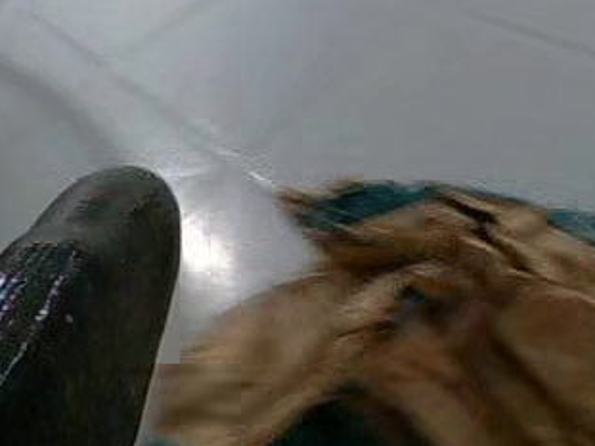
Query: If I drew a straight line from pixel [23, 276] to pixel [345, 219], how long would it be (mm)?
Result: About 120 mm.
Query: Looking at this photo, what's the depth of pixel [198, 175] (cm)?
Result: Depth: 27.7 cm.
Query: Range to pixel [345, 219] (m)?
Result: It's 0.189 m away.
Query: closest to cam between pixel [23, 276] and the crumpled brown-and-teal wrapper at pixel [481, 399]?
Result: That would be pixel [23, 276].
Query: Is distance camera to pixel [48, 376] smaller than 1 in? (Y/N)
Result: N.
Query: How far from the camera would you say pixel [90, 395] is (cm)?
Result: Its depth is about 7.6 cm.
